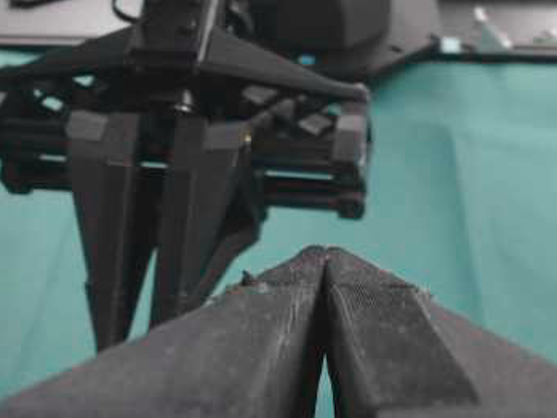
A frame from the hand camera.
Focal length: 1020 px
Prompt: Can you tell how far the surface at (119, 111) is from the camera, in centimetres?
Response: 31.5

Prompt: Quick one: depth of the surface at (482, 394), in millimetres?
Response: 65

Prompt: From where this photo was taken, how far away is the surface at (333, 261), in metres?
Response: 0.112

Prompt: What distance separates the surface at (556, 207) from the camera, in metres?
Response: 0.564

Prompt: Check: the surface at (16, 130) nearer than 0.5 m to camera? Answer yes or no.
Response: Yes.

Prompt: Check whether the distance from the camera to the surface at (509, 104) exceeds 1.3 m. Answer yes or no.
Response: No.

